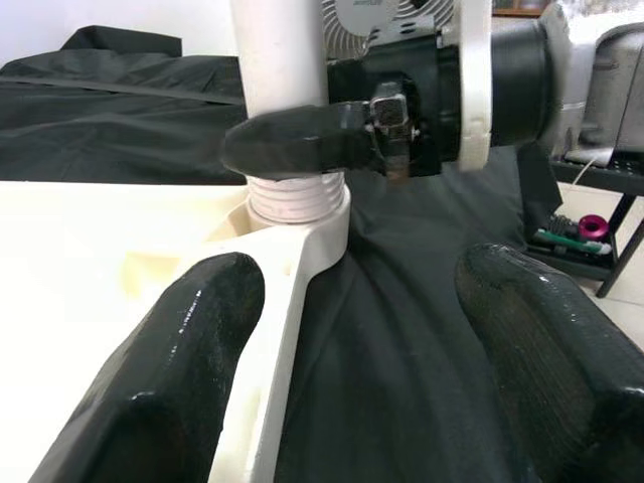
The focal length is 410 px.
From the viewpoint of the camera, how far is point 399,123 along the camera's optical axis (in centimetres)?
14.9

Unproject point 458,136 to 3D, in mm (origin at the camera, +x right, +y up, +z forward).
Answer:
(51, 40, 159)

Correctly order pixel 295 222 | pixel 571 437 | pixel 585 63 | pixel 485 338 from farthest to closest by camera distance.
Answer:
pixel 295 222
pixel 585 63
pixel 485 338
pixel 571 437

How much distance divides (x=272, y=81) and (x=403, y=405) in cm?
15.7

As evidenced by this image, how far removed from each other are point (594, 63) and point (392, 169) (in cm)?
7.7

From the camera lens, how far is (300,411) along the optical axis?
0.19 meters

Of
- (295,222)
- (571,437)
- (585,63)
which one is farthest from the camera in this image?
(295,222)

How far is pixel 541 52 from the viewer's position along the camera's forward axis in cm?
14.8

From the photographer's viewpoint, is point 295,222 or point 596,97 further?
point 295,222

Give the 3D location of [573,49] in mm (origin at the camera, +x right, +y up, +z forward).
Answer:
(83, 65, 138)

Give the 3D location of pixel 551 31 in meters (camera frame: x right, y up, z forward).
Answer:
(0.081, 0.075, 0.147)

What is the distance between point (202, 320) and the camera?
69 millimetres

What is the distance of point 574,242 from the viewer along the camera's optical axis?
1.01 meters

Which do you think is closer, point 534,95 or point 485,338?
point 485,338

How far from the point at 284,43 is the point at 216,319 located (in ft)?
0.44

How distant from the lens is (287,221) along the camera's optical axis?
0.732ft

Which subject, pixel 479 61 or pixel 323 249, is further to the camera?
pixel 323 249

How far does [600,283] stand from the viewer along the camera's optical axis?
3.303ft

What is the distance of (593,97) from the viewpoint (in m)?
0.15

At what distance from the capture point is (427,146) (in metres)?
0.16

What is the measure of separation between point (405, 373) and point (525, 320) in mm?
144

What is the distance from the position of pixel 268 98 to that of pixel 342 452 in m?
0.16

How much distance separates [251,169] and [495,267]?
0.13m
